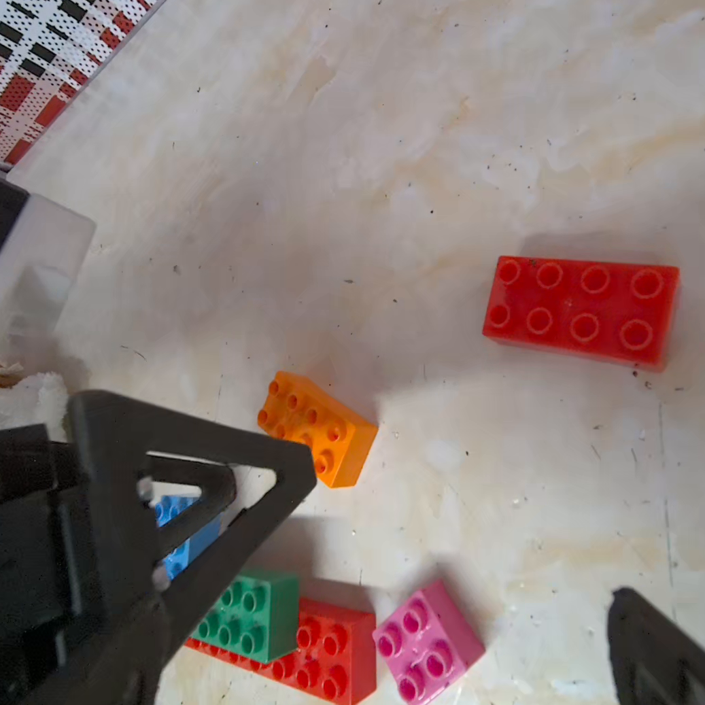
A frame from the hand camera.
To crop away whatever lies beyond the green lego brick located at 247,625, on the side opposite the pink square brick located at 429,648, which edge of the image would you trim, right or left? Left
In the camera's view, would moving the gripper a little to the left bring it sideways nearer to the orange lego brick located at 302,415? Yes
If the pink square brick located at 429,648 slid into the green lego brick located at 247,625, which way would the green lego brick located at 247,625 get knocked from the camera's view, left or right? Left
